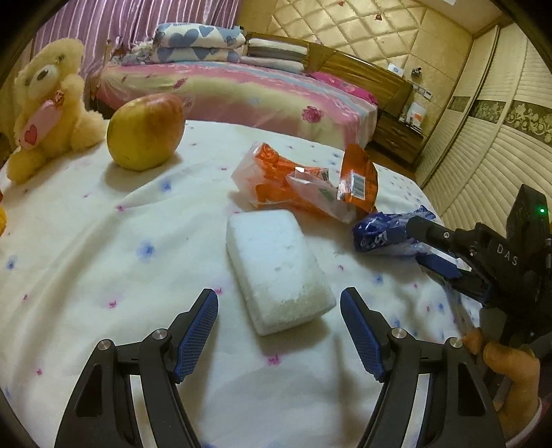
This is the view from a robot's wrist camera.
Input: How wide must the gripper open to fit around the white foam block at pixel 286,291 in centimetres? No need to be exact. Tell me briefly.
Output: Something like 5 centimeters.
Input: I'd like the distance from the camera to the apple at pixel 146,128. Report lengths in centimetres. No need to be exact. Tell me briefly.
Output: Maybe 15 centimeters.
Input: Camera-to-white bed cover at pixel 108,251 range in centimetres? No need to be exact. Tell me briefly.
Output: Somewhere near 12 centimeters.
